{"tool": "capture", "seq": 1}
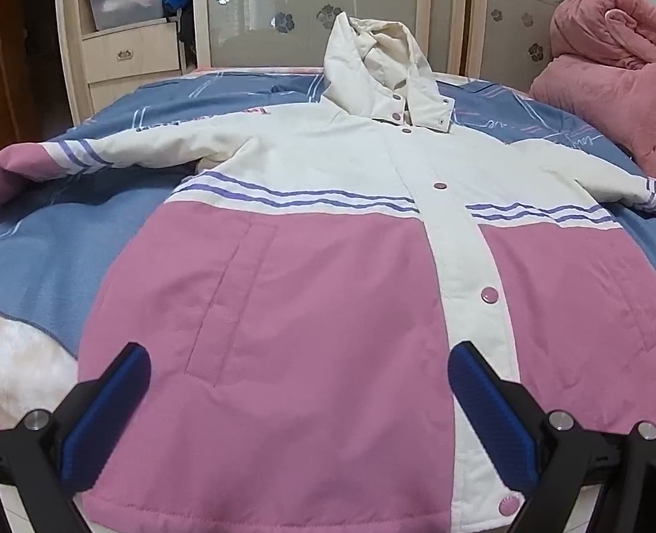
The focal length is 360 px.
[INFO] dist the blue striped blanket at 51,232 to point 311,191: 27 cm
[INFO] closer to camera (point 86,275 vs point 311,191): point 86,275
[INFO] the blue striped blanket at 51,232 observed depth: 28 cm
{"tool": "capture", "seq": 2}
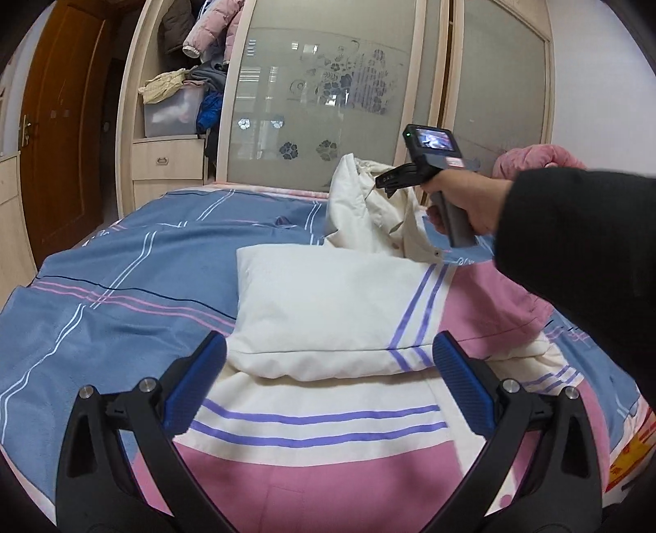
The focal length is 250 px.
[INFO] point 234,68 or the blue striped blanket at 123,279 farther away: point 234,68
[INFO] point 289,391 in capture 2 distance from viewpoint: 18 cm
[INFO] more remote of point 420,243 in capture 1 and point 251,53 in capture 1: point 251,53 in capture 1
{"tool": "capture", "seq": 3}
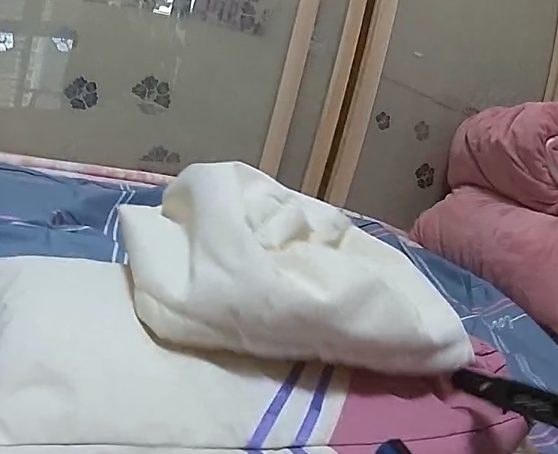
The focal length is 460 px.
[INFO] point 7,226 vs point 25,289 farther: point 7,226
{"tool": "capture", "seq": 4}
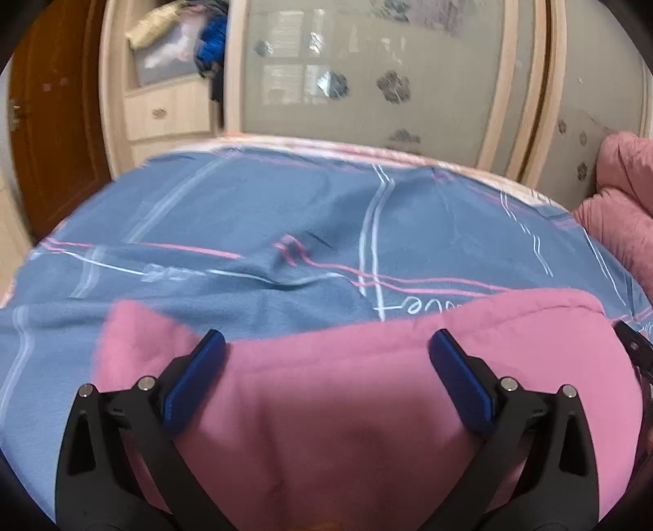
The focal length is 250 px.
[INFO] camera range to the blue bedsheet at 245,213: 24 cm
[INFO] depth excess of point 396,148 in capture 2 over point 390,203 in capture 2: 50 cm
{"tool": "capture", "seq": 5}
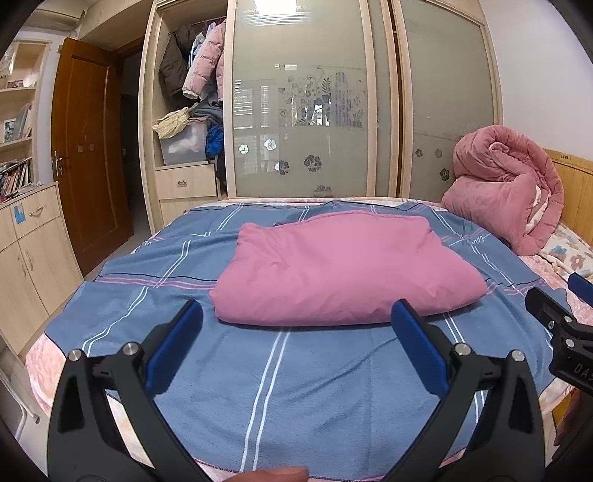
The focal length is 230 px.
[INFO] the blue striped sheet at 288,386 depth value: 25 cm
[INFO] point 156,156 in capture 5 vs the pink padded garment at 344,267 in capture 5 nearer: the pink padded garment at 344,267 in capture 5
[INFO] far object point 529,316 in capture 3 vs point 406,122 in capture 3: point 406,122 in capture 3
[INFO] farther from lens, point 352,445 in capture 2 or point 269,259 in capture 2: point 269,259 in capture 2
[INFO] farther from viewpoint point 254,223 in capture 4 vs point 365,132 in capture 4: point 365,132 in capture 4
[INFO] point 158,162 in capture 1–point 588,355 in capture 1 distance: 45 cm
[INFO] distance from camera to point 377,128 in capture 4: 62 cm
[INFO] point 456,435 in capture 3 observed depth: 27 cm
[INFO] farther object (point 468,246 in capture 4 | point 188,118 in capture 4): point 188,118 in capture 4
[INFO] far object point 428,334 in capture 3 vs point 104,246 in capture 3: point 104,246 in capture 3
